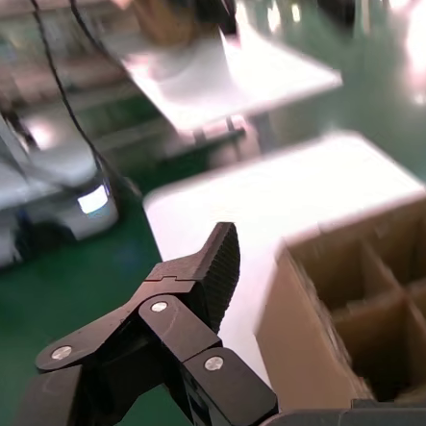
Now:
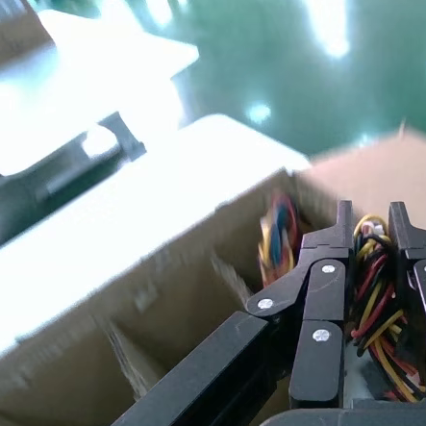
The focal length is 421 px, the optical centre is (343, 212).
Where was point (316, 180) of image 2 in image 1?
out of view
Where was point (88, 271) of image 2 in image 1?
[251, 221]
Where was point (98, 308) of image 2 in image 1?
[360, 226]
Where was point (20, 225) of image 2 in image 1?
[141, 177]
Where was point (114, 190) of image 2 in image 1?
[270, 168]
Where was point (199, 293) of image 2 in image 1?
[403, 239]
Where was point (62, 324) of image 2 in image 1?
[343, 229]
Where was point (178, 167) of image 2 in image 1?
[321, 163]
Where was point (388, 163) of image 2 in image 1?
out of view
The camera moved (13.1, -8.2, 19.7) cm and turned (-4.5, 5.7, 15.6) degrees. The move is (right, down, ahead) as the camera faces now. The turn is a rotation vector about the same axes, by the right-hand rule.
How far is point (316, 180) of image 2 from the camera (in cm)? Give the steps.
Match in image 1: out of view, so can't triangulate
Depth: about 32.5 cm
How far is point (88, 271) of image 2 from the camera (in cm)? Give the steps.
Match in image 1: (251, 221)
Lens distortion: small
With the camera's turn undone = (251, 221) rotated by (4.5, -5.7, -15.6) degrees = (208, 219)
Shift in x = 208 - 88 = 120 px
Pixels from centre = 208 - 343 = -135 px
Depth = (focal length * move right - pixels from centre * move ahead) / shift = (421 * 13.1 - (-135) * 19.7) / 120 = (5515.1 - (-2659.5)) / 120 = 8174.6 / 120 = 68.1 cm
